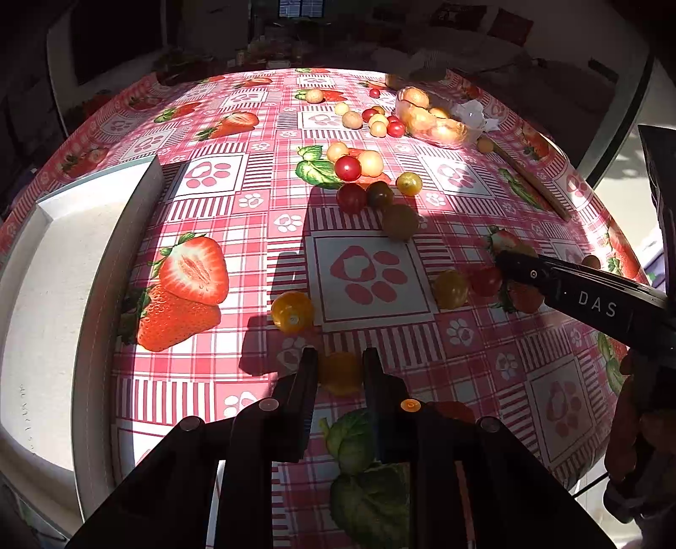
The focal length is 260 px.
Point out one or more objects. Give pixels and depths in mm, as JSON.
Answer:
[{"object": "tablecloth", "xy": [464, 210], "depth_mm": 207}, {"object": "yellow tomato", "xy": [341, 373], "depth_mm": 110}]

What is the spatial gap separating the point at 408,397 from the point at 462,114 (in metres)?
0.382

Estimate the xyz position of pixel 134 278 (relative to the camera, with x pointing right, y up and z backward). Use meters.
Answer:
(-0.140, 0.007, -0.137)

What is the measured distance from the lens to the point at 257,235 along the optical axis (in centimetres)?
16.6

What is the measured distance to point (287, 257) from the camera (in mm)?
159

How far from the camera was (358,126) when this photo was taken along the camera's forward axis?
261 millimetres

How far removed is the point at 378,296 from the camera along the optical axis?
0.494 feet

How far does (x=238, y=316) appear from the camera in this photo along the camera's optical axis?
0.442ft

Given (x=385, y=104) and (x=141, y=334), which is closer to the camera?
(x=141, y=334)

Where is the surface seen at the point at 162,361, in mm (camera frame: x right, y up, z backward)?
(-96, -40, -114)

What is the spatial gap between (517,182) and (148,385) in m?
0.414

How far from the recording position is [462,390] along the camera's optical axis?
0.124m

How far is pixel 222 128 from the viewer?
9.87 inches

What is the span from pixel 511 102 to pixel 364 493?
1333 millimetres

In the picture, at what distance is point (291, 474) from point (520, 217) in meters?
0.291

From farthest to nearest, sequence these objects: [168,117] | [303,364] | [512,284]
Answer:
[168,117] → [512,284] → [303,364]

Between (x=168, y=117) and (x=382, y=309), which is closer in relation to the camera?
(x=382, y=309)

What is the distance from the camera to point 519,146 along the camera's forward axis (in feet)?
1.065
